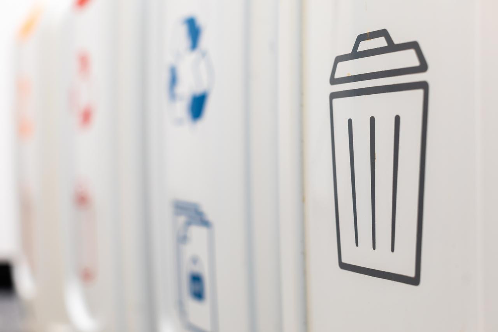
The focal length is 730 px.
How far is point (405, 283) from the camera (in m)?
0.454
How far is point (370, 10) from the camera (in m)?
0.468
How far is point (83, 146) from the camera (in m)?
0.828
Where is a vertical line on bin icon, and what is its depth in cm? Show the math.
Pixel: (395, 180)
Edge pixels: (392, 252), (398, 115)
Span in pixels = √((398 − 392)² + (252 − 115)²) = 137 px
True span ≈ 8.5 cm
Distance = focal length × true span / span in pixels = 730 × 8.5 / 137 = 45.3 cm
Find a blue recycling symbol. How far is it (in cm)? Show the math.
Pixel: (189, 73)
Edge pixels: (189, 120), (190, 16)
Span in pixels = √((190 − 189)² + (120 − 16)²) = 104 px
True span ≈ 8.9 cm
Distance = focal length × true span / span in pixels = 730 × 8.9 / 104 = 62.5 cm
